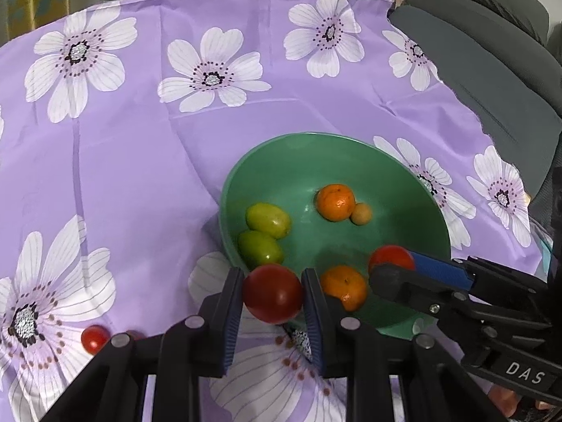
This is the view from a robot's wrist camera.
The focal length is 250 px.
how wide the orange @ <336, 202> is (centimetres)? It's about 4.4 centimetres across.
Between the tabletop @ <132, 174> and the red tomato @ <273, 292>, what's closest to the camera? The red tomato.
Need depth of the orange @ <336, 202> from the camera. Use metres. Close to 0.260 metres.
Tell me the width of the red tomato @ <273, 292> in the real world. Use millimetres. 28 millimetres wide.
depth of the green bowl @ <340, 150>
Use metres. The depth is 0.266 metres.
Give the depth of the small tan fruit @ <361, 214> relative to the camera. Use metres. 0.273 metres, roughly.
